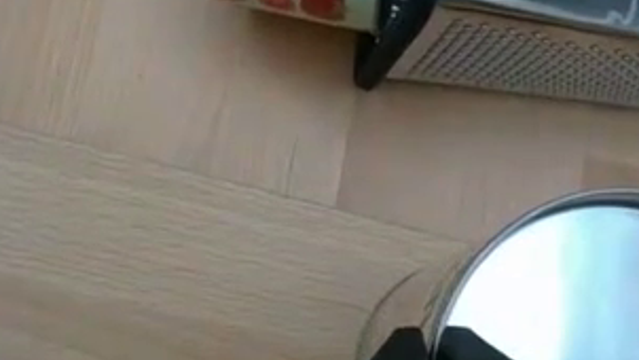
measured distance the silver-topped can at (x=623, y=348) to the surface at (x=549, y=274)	1.7 cm
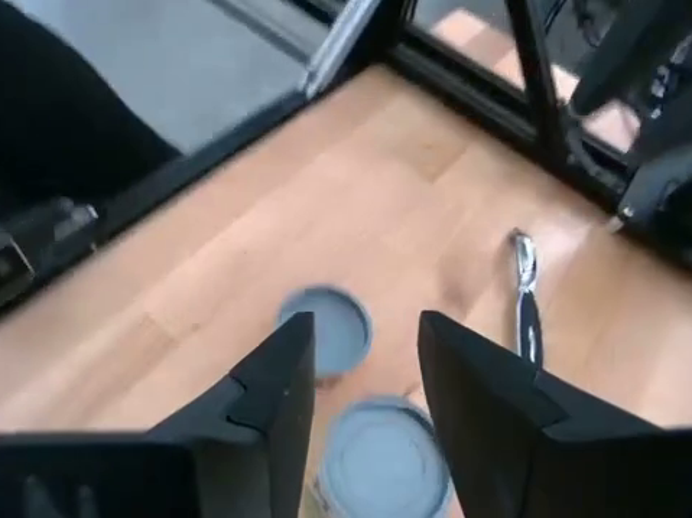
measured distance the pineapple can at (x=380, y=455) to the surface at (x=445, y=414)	14.6 cm
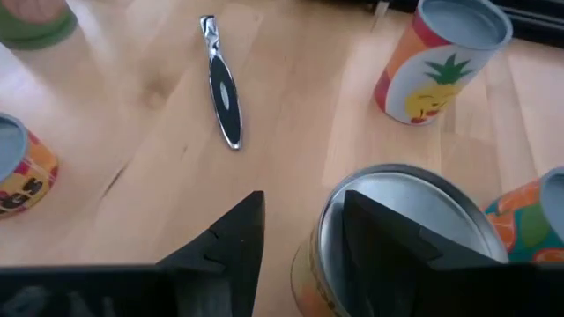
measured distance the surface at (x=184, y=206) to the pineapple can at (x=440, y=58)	20.2 cm
